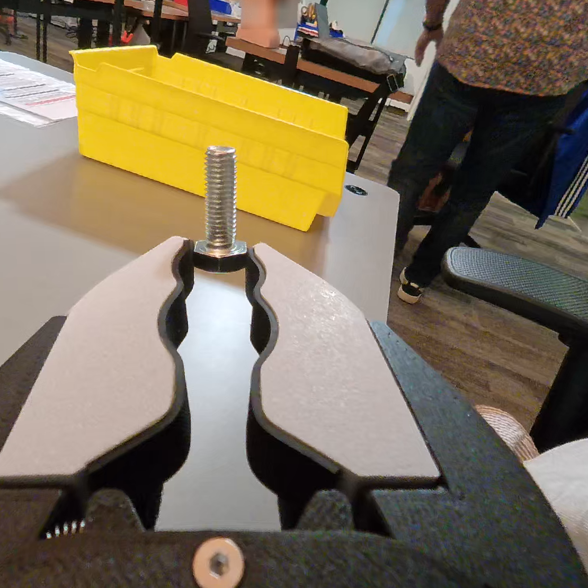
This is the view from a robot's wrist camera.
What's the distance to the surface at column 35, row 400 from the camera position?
70 millimetres.
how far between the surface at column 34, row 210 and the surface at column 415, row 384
353 millimetres.
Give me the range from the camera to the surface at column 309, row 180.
418 millimetres.
